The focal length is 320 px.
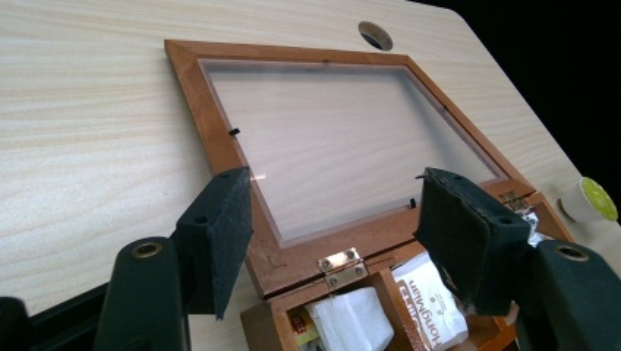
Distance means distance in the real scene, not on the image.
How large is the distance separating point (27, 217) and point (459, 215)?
19.2cm

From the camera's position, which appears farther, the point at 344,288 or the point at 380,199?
the point at 380,199

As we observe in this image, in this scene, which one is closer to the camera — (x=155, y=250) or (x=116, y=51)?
(x=155, y=250)

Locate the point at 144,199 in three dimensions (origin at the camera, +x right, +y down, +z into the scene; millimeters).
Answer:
(-95, 14, 182)

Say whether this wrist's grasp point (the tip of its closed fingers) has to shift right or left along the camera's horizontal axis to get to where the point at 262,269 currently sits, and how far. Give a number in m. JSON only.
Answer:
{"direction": "left", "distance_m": 0.031}

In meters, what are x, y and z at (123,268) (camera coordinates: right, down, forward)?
(-0.036, 0.018, 0.061)

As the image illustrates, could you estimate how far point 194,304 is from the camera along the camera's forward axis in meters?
0.07

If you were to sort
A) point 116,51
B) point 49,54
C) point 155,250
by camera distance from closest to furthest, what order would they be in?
point 155,250 < point 49,54 < point 116,51

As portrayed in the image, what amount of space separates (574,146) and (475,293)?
0.68m

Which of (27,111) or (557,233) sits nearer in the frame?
(27,111)

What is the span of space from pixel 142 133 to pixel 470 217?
0.19 meters

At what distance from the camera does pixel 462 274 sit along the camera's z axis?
0.08 m

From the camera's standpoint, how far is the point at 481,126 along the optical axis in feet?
1.27

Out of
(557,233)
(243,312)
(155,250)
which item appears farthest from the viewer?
(557,233)

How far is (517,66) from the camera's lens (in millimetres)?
623

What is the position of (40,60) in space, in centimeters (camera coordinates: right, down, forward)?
(-16.6, -7.1, 19.4)

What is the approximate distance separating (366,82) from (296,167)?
146 millimetres

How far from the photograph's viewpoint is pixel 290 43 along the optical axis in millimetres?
308

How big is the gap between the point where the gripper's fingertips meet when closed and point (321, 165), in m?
0.14

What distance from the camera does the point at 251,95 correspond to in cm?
25.3

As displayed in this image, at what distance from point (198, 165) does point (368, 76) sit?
0.21 m

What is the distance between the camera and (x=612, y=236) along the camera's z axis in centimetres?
39.3

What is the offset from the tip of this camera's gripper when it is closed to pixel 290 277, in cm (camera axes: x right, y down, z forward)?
(-1.9, 4.0, 3.3)

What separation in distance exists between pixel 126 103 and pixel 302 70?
15.1 centimetres

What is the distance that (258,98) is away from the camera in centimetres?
25.5

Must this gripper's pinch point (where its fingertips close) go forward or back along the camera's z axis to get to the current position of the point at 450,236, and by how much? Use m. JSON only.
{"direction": "back", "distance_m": 0.028}

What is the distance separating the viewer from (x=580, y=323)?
47mm
